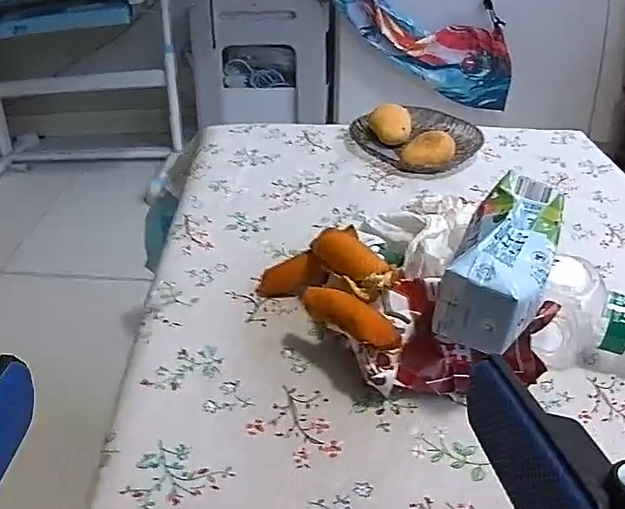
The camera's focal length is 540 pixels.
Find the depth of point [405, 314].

31.5 cm

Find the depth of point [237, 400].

30.8 cm

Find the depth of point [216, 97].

139.8 cm

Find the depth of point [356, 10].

122.7 cm

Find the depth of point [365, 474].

26.7 cm

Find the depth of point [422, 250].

35.4 cm

